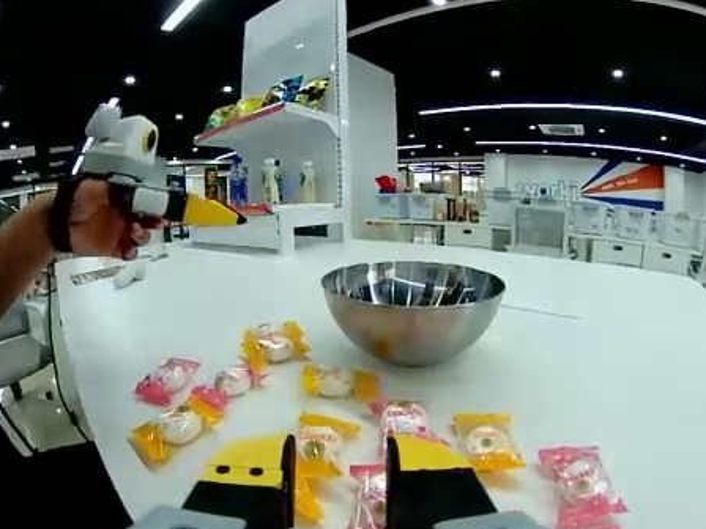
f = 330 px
Does the steel bowl located at [410, 314] fit in 10 cm of space side to side? (yes/no)
No
Compare the depth of the pink packet located at [585, 488] and the steel bowl located at [410, 314]. Which is farther?
The steel bowl
